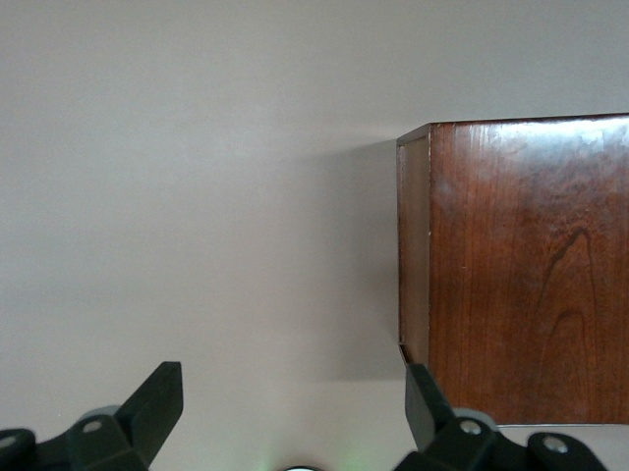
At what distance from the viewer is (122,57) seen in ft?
1.913

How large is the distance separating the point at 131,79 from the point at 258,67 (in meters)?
0.202

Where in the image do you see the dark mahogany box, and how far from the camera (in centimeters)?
[521,266], 40.1 centimeters

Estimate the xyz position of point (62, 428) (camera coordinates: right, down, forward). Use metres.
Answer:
(-0.478, 0.354, 0.707)

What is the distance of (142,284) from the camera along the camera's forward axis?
64.9 cm

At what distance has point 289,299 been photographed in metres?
0.641

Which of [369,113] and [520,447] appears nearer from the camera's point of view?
[520,447]

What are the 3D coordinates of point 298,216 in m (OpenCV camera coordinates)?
(-0.031, -0.038, 0.615)

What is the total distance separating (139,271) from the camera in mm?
645

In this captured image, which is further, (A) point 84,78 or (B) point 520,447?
(A) point 84,78

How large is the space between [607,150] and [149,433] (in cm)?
45.2

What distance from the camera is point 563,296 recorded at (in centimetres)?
40.4

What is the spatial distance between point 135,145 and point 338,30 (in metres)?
0.364

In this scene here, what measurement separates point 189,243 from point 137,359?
0.238 metres

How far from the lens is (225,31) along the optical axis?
1.868 ft

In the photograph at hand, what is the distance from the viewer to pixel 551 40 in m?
0.550

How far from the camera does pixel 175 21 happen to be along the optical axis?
1.869 feet
